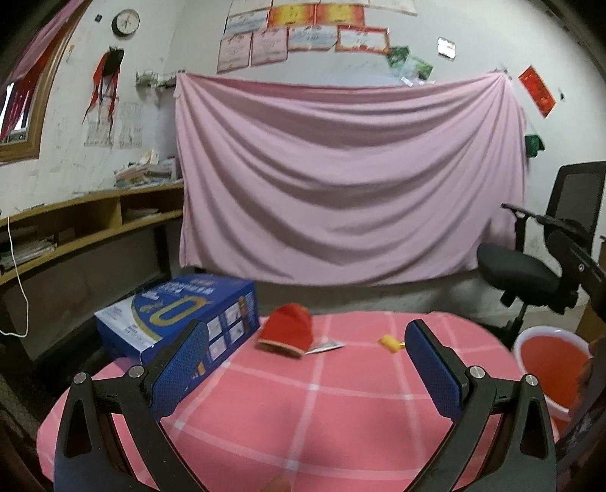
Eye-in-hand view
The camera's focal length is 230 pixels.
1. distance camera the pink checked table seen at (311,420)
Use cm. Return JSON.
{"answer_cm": 17.5}
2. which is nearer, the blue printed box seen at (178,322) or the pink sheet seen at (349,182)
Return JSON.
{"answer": "blue printed box"}
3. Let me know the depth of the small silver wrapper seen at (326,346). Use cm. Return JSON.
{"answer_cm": 29.0}
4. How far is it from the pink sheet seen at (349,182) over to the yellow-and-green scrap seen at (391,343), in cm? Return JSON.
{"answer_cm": 79.5}
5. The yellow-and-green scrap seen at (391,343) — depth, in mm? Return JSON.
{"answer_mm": 291}
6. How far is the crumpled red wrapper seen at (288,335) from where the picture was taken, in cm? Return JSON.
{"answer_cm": 27.4}
